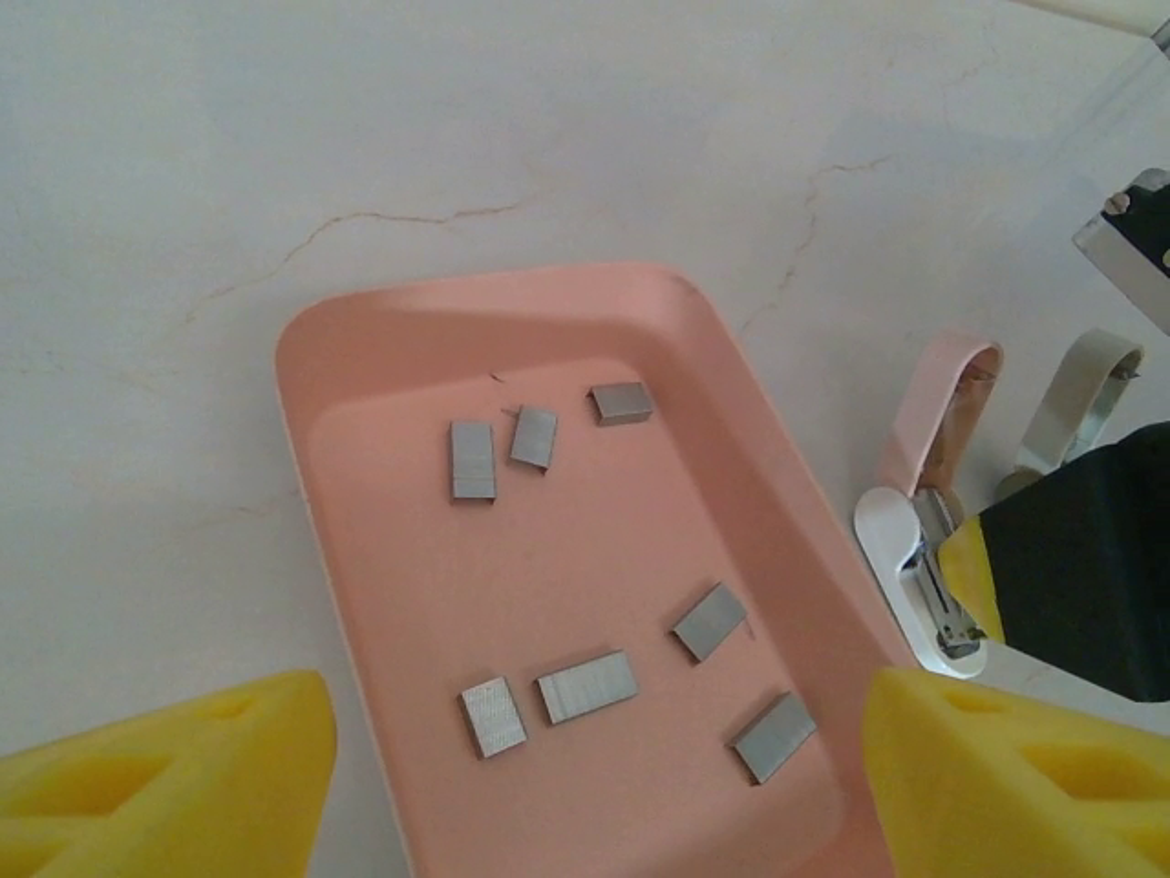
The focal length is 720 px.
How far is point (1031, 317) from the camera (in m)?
0.359
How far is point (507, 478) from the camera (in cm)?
22.0
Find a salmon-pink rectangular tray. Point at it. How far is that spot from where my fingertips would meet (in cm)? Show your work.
Where the fingertips would meet: pixel (598, 705), depth ~ 9.4 cm
Salmon-pink rectangular tray: pixel (591, 553), depth ~ 21.7 cm
Forward = object depth - fingertip depth = 21.7 - 9.4 = 12.3 cm
Right of the fingertips ~ 0.0 cm
Down from the fingertips ~ 0.0 cm
Straight-line distance = sqrt(forward**2 + right**2 + down**2) = sqrt(12.3**2 + 0.0**2 + 0.0**2) = 12.3 cm
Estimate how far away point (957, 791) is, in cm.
7.1
